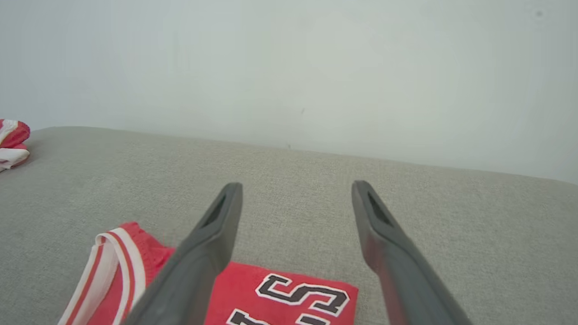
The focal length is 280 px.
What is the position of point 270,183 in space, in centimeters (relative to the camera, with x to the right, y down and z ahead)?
(-2.4, 2.7, 36.1)

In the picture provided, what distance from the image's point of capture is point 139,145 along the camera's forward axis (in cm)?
47.7

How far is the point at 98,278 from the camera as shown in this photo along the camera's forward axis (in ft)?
0.686

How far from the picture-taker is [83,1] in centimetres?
61.8

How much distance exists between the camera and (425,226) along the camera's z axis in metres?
0.282

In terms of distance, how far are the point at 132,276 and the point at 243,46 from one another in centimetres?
47.6

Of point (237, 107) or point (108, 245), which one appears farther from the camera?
point (237, 107)

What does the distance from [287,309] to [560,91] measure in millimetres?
573

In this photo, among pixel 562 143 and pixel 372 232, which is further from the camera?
pixel 562 143

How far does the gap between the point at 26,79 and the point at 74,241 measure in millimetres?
770

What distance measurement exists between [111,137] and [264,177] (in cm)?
33.0

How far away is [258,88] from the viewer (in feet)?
1.953

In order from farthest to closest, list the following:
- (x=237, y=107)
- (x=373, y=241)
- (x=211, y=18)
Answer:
(x=237, y=107) → (x=211, y=18) → (x=373, y=241)

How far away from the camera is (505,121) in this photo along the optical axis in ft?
1.575

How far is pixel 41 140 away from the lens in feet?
1.702

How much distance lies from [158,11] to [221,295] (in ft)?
1.937

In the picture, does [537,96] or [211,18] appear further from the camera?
[211,18]

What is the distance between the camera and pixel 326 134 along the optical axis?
0.601 m

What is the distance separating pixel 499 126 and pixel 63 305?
0.674m

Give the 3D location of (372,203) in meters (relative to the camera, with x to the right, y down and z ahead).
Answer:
(0.031, 0.015, 0.097)

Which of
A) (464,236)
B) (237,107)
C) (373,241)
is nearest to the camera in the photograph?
(373,241)

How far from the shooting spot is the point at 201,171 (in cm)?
39.3

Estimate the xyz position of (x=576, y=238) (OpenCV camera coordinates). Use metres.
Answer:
(0.313, 0.082, 0.261)
